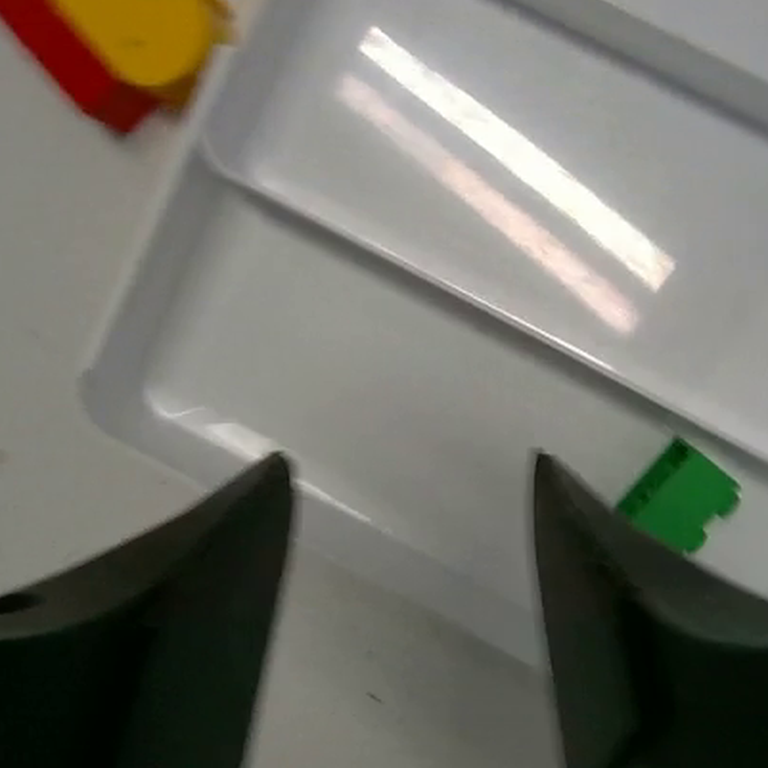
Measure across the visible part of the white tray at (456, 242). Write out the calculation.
Actual size ≈ 22.6 cm
Edges: (429, 603), (702, 52)
Size in the image = sqrt((702 - 429)^2 + (603 - 52)^2) = 615 px
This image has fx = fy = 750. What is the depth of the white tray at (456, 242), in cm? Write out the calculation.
Distance from the camera = focal length * actual size / size in the image = 750 * 22.6 / 615 = 27.6 cm
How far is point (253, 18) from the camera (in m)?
0.286
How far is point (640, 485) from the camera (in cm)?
26.4
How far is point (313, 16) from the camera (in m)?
0.282
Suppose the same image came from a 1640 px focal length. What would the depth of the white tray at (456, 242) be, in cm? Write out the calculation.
Distance from the camera = focal length * actual size / size in the image = 1640 * 22.6 / 615 = 60.3 cm
